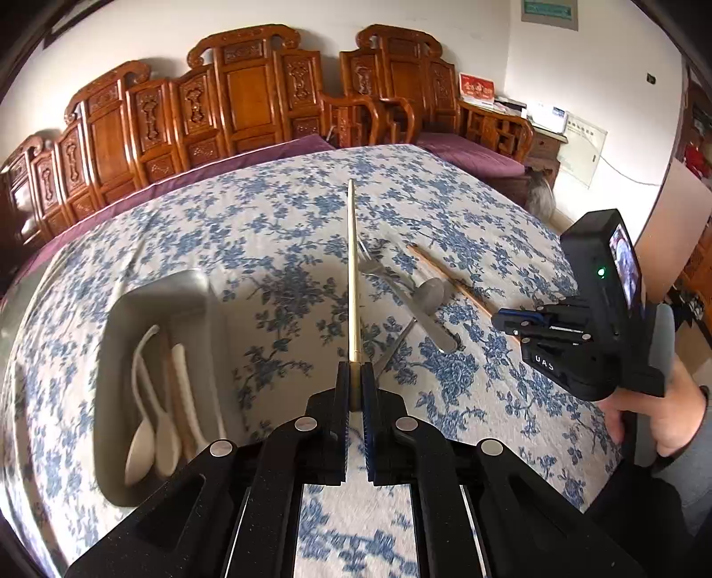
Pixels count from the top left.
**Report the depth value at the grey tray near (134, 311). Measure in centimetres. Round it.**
22 centimetres

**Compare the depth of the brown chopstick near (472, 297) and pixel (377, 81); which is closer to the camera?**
The brown chopstick near (472, 297)

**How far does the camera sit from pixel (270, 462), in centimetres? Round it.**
6 centimetres

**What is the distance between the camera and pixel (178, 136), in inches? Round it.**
33 inches

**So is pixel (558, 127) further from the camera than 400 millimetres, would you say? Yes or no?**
Yes

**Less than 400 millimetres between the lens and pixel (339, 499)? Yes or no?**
Yes

